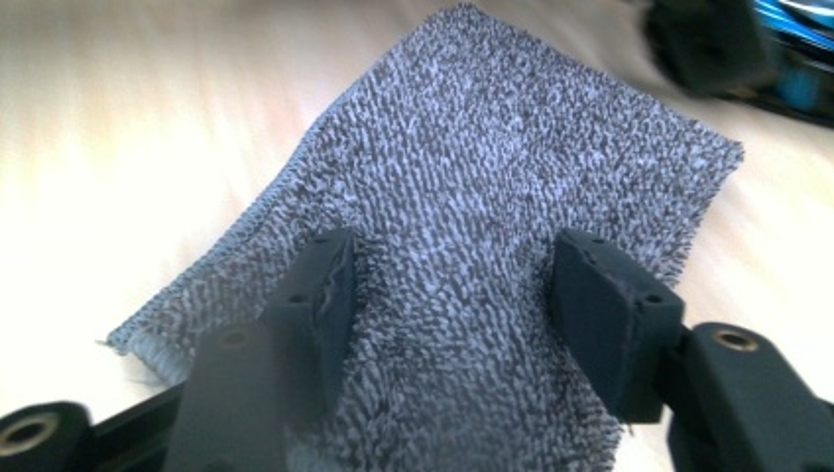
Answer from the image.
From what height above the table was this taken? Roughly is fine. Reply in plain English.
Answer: The camera is at 12 cm.
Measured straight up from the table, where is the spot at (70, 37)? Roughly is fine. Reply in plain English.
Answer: It's 0 cm up.
